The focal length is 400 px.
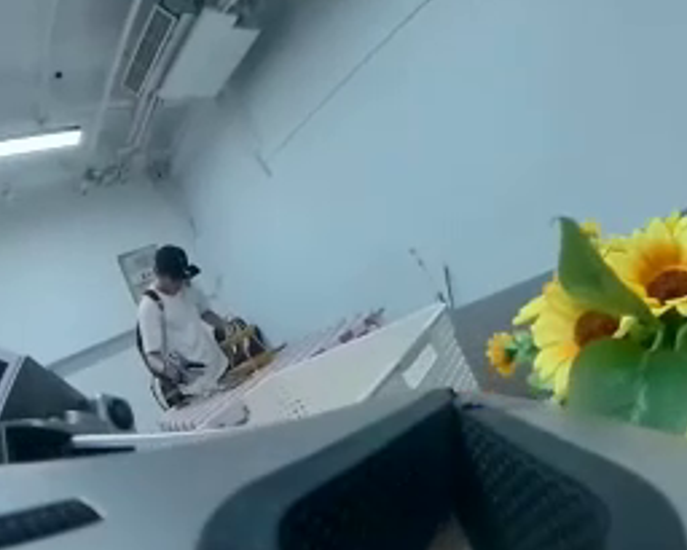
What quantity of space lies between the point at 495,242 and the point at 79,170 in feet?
13.324

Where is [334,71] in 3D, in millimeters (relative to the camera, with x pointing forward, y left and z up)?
(2522, 111, 1349)

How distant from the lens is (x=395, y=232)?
2.635 meters

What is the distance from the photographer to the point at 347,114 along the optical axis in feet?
8.428

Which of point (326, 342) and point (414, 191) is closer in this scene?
point (326, 342)

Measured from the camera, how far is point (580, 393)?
16.2 centimetres

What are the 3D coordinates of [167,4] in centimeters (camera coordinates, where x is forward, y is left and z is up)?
(219.4, 120.2, 160.9)

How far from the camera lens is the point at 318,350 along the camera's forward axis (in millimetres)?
1877

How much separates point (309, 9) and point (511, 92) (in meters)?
1.638

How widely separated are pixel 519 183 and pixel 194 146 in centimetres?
350.5

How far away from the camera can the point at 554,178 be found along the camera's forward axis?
1.763 m

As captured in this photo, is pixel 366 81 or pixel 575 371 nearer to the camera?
pixel 575 371

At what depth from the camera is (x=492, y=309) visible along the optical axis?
0.881 m

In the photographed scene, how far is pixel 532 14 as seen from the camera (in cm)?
151.0

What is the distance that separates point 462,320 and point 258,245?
10.366 ft

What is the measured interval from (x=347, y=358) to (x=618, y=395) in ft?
1.642

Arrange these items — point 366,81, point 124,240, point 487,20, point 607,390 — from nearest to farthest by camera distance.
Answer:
point 607,390
point 487,20
point 366,81
point 124,240

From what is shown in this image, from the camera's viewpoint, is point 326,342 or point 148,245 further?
point 148,245

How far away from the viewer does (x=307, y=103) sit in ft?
9.221

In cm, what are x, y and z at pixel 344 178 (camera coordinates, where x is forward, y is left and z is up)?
(279.5, 0.5, 66.5)

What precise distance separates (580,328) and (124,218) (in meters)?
4.822

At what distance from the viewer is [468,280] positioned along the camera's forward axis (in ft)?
7.792

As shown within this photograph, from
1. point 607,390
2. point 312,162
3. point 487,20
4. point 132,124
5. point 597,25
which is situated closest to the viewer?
point 607,390
